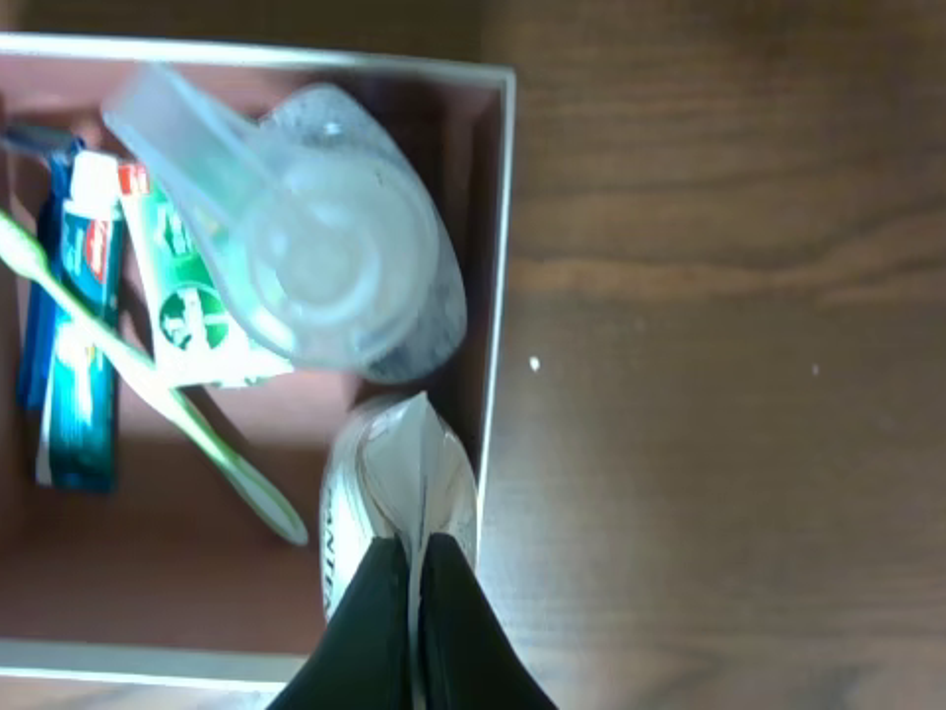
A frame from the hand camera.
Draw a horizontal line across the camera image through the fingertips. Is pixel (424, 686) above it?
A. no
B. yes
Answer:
A.
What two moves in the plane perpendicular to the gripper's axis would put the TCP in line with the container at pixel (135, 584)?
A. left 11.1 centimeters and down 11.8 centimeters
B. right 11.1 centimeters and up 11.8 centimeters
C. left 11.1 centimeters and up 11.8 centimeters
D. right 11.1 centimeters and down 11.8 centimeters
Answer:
A.
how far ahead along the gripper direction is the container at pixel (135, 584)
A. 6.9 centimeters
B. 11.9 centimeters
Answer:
B.
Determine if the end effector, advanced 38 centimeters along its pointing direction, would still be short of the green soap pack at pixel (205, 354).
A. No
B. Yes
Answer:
A.
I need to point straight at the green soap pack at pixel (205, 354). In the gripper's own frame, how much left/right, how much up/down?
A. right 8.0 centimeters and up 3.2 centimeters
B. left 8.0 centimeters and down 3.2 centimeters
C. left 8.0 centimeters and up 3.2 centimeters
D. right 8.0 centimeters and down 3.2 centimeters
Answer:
B.
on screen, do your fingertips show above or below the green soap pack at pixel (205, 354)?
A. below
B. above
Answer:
A.
